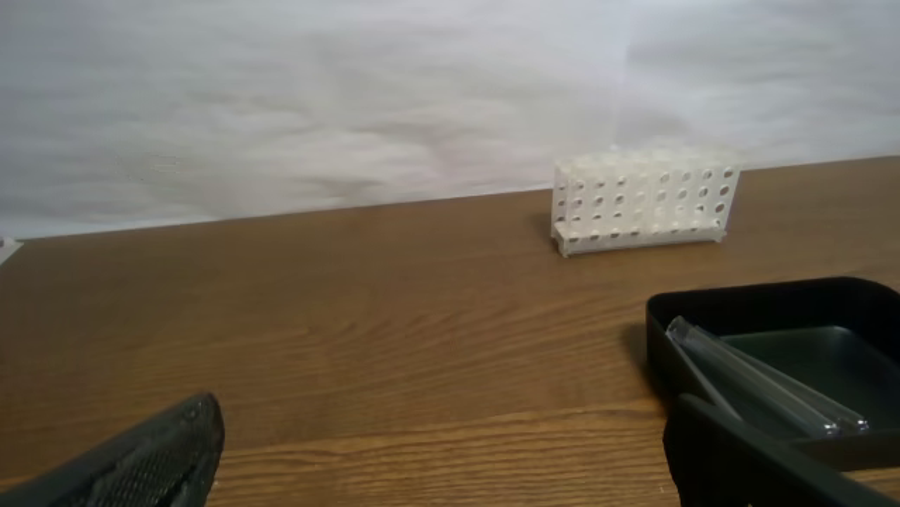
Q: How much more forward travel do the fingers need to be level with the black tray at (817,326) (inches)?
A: 9.7
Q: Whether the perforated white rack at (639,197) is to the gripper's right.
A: yep
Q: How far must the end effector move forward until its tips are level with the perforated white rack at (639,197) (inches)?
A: 15.0
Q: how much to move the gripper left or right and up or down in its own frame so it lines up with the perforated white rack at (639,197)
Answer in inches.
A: right: 7.0 / down: 3.2
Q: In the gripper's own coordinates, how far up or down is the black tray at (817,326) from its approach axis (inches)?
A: down: 5.5
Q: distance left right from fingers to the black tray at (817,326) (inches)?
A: right: 11.3
